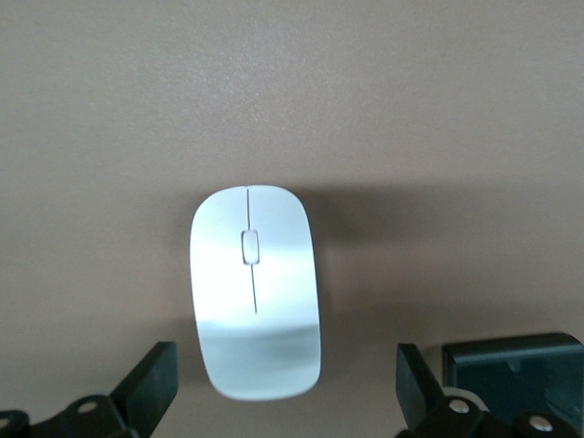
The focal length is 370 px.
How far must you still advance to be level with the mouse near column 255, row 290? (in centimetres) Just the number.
1.3
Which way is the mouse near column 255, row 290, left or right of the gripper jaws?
left
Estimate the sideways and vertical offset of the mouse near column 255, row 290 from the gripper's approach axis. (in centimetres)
left by 1.6, up by 2.4
